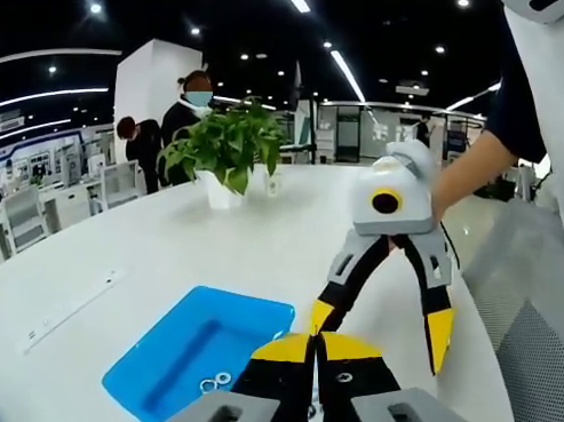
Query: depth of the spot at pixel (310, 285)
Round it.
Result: It's 0.34 m away.
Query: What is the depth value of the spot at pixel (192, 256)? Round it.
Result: Around 0.45 m.
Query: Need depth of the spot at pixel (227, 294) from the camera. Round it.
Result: That's 0.25 m.
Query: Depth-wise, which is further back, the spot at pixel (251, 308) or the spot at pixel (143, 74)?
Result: The spot at pixel (143, 74), I'd say.
